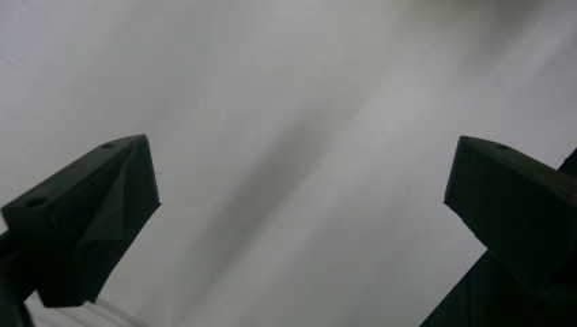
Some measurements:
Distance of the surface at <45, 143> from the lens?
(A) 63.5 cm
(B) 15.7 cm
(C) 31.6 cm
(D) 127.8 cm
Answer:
B
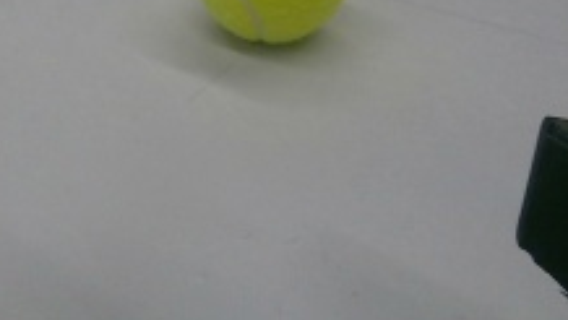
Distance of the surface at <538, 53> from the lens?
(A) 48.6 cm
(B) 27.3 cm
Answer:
B
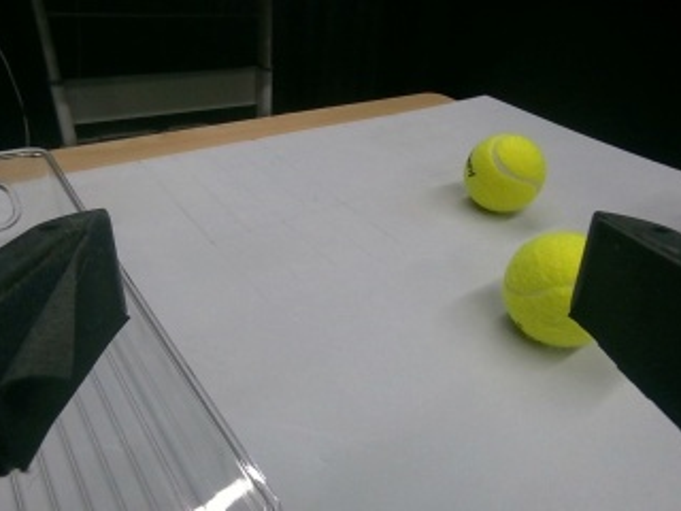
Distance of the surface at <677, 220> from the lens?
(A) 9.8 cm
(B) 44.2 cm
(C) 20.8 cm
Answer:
B
